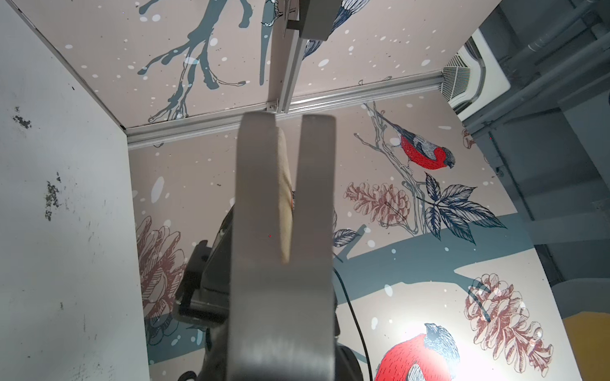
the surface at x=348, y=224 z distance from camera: 28.7 inches
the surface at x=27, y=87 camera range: 11.8 inches
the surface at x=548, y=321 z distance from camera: 29.9 inches
